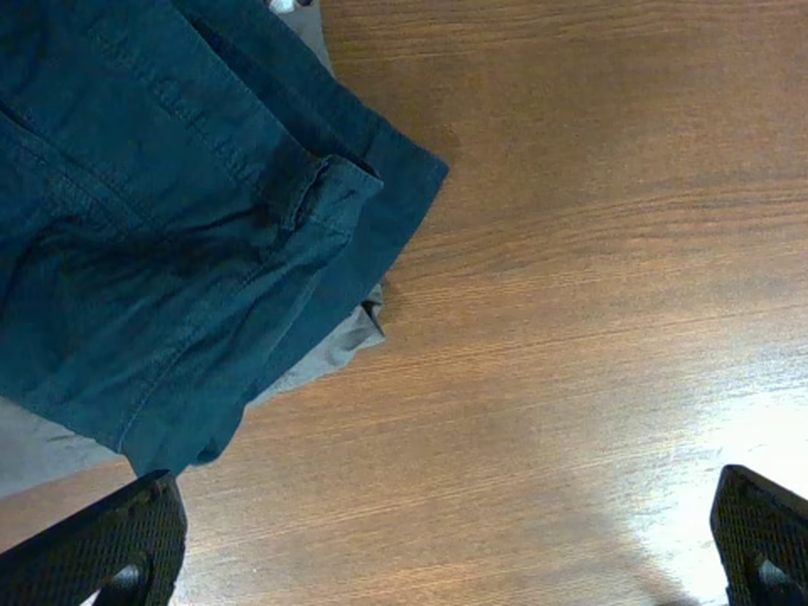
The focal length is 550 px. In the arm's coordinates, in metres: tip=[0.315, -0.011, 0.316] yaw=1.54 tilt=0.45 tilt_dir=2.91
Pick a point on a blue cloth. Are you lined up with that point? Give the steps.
Blue cloth: at (172, 199)
Spot straight below the gripper: (410, 342)
Offset right in the picture ≈ -0.136 m
Offset up in the picture ≈ 0.088 m
Picture right, in the arm's axes = (cos(yaw), sin(yaw)) = (cos(1.54), sin(1.54)) = (0.031, 1.000)
Picture up, in the arm's axes = (-sin(yaw), cos(yaw)) = (-1.000, 0.031)
Move = offset right × picture right + offset up × picture up = -0.136 × (0.031, 1.000) + 0.088 × (-1.000, 0.031) = (-0.092, -0.133) m
Target = tip + move = (0.315, -0.011) + (-0.092, -0.133) = (0.223, -0.144) m
Distance to move = √((-0.092)² + (-0.133)²) = 0.162 m
Lined up (within 0.02 m)? 0.162 ≥ 0.02, so no
